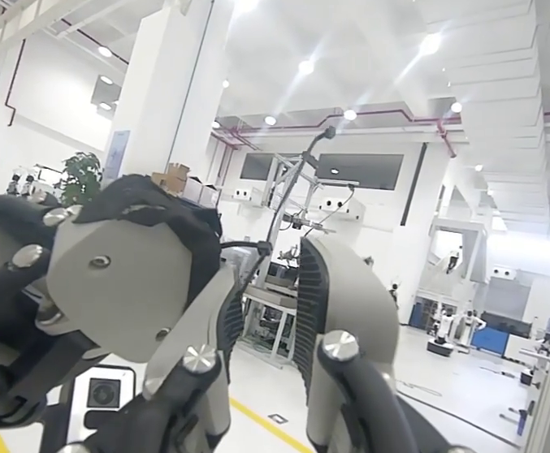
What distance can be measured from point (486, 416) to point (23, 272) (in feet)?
16.817

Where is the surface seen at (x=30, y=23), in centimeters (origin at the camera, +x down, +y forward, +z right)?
(-343.1, 656.3, -422.2)

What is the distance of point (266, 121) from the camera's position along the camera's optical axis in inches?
327.74

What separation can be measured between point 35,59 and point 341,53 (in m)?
5.845

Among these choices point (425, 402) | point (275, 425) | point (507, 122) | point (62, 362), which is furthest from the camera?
point (507, 122)

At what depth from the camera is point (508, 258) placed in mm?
7684

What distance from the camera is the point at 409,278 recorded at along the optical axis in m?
7.624

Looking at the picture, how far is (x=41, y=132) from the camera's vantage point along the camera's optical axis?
7333 millimetres

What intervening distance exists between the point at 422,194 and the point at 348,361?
847.9 centimetres

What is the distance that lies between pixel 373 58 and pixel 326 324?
7.306 metres

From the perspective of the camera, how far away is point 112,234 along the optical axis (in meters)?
0.101

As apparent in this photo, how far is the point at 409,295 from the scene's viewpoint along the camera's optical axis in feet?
24.790

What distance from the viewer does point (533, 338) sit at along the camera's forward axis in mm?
6587

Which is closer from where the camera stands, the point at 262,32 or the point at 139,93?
the point at 139,93

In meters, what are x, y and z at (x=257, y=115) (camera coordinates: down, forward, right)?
(-2.451, 8.507, -0.416)

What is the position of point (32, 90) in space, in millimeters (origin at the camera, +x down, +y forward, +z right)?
(-2588, 7262, -4720)

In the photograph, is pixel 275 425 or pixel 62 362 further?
pixel 275 425

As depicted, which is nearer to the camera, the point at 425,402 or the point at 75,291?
the point at 75,291

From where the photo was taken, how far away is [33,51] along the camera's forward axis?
23.906 ft

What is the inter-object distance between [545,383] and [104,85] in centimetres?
882.6

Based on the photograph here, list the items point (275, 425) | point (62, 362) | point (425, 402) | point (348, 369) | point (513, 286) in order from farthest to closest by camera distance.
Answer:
point (513, 286) > point (425, 402) > point (275, 425) > point (62, 362) > point (348, 369)

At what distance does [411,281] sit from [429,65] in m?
4.047

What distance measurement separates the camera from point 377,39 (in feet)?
20.170
